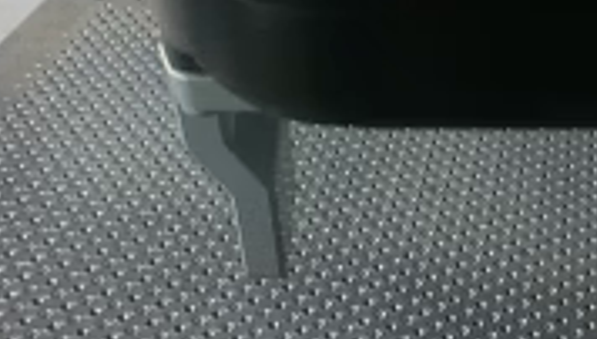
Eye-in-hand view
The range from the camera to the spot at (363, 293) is 28.9 inches.
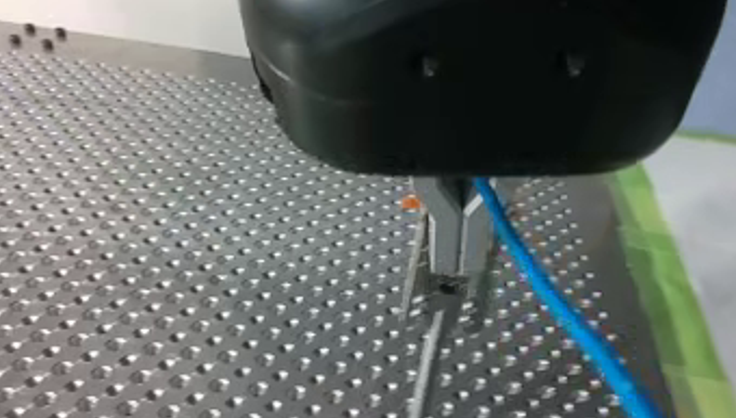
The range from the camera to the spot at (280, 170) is 20.8 inches.
